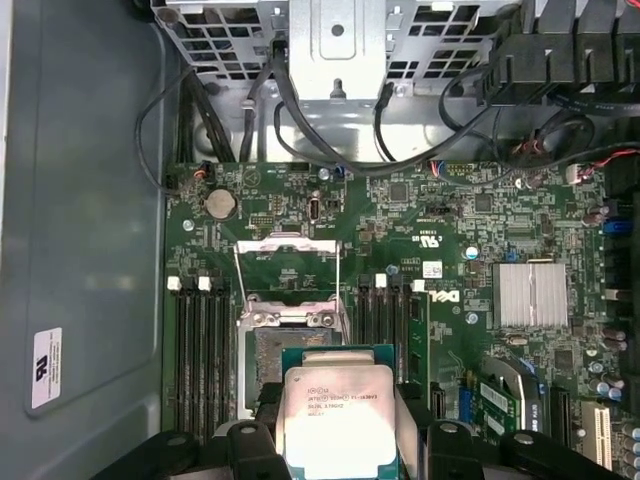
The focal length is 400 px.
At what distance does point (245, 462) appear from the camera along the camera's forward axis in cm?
9.2

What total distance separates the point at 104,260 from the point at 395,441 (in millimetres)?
166

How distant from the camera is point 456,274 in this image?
0.270m

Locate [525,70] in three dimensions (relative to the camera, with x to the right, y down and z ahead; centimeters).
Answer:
(10.6, -8.9, 20.1)

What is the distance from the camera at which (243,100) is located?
29.9 cm

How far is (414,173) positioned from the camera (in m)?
0.275

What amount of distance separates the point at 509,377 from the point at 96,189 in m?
0.235

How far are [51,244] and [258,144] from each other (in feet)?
0.539

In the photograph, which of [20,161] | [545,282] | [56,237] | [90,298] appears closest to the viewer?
[20,161]

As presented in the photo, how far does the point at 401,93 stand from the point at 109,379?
0.265 meters

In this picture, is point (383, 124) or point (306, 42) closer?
point (306, 42)

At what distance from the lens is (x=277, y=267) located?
27.3 cm

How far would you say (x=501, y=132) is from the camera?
28.0 centimetres

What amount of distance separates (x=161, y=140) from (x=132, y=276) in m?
0.098

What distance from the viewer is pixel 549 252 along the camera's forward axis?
0.881 feet

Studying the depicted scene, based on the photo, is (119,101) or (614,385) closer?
(119,101)

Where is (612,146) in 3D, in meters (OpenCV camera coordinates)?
(0.188, -0.062, 0.250)

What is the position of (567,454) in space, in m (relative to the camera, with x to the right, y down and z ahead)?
(0.062, 0.052, 0.098)

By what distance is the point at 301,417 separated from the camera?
0.151m

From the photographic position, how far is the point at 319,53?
19.7cm

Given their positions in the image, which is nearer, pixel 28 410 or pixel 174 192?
pixel 28 410

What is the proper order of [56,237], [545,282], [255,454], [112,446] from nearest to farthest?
[255,454] < [56,237] < [112,446] < [545,282]

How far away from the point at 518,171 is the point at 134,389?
28.7 cm
